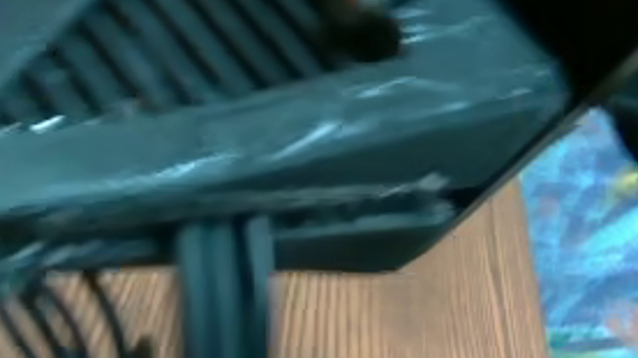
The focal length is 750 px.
Can you tell how much farther the camera is from point 599,153 than from point 38,199?
(1) 11.3 in (2) 19.8 in (3) 34.8 in (4) 6.4 in
(3)
Point 620,273 or point 232,276: which one is nearer the camera?
(1) point 232,276 (2) point 620,273
(1)
distance from camera to point 179,243?
(1) 3.6 in (2) 5.2 in
(1)
How far apart are point 100,160 and point 232,276 in real space, point to point?
(1) 0.9 in (2) 1.4 in
(1)
Give me the depth of point 493,3.
(1) 3.9 in (2) 6.5 in
(1)
Looking at this photo, what's the depth of point 100,160?
(1) 4.8 in (2) 11.1 in (3) 7.3 in (4) 3.2 in
(4)
